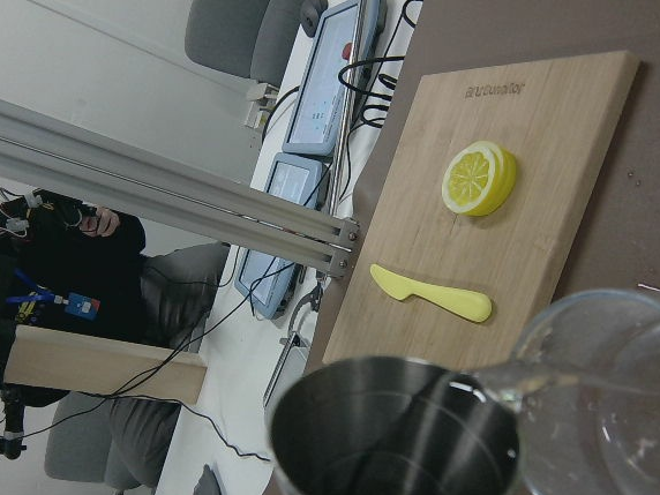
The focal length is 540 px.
Seen from the camera, the spot at pixel x=291, y=217 lies at a depth of 591 mm.
Seen from the camera, the spot at pixel x=477, y=405 lies at a depth of 184 mm.
Seen from the camera, the spot at pixel x=292, y=137 lies at a depth of 1064 mm.
